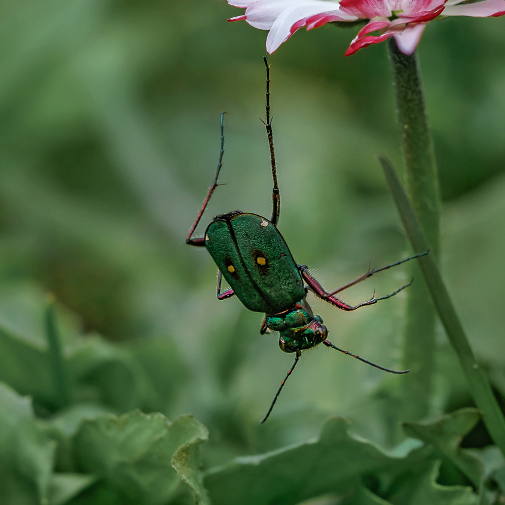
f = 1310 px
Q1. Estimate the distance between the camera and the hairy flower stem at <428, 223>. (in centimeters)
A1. 10.4 cm

